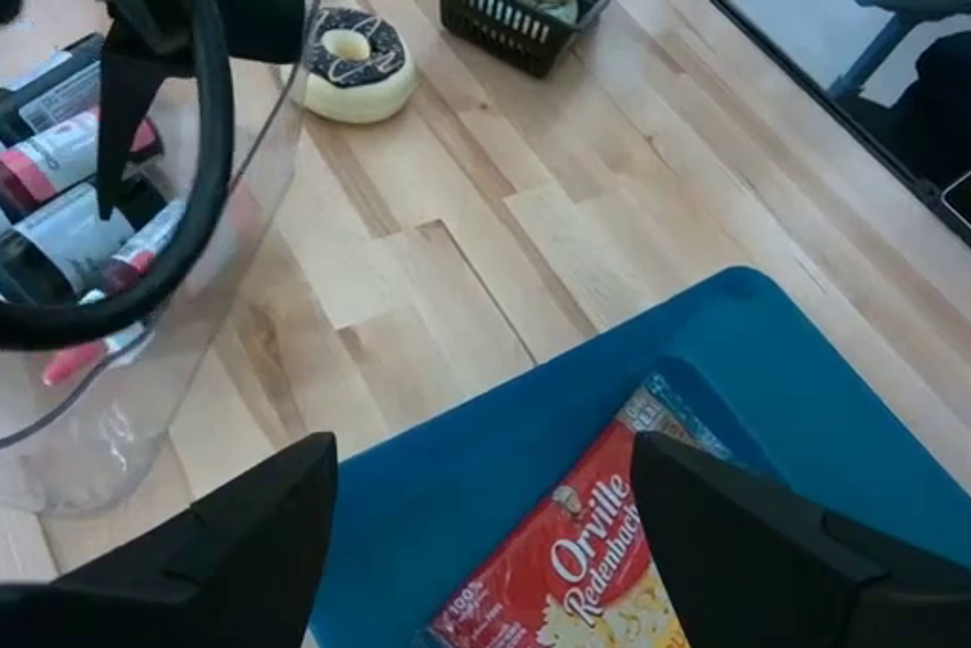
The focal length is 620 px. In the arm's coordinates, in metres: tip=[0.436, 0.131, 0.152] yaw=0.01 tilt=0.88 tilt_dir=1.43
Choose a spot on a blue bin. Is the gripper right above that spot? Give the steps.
Blue bin: pixel (441, 489)
Going straight down, the gripper lands at: (388, 590)
Error right in the picture ~ 0.022 m
Error up in the picture ~ 0.043 m
Picture right, in the arm's axes = (cos(yaw), sin(yaw)) = (cos(0.01), sin(0.01)) = (1.000, 0.010)
Picture up, in the arm's axes = (-sin(yaw), cos(yaw)) = (-0.010, 1.000)
Move = error right * picture right + error up * picture up = 0.022 * (1.000, 0.010) + 0.043 * (-0.010, 1.000) = (0.022, 0.043) m
Goal = tip + move = (0.436, 0.131) + (0.022, 0.043) = (0.458, 0.174) m
Distance to move = sqrt(0.022**2 + 0.043**2) = 0.048 m
Lined up (within 0.02 m)? 0.048 >= 0.02, so no
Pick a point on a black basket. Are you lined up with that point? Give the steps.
Black basket: pixel (530, 31)
Going straight down, the gripper lands at: (388, 590)
Error right in the picture ~ 0.080 m
Error up in the picture ~ 0.347 m
Picture right, in the arm's axes = (cos(yaw), sin(yaw)) = (cos(0.01), sin(0.01)) = (1.000, 0.010)
Picture up, in the arm's axes = (-sin(yaw), cos(yaw)) = (-0.010, 1.000)
Move = error right * picture right + error up * picture up = 0.080 * (1.000, 0.010) + 0.347 * (-0.010, 1.000) = (0.077, 0.348) m
Goal = tip + move = (0.436, 0.131) + (0.077, 0.348) = (0.513, 0.479) m
Distance to move = sqrt(0.077**2 + 0.348**2) = 0.356 m
Lined up (within 0.02 m)? 0.356 >= 0.02, so no
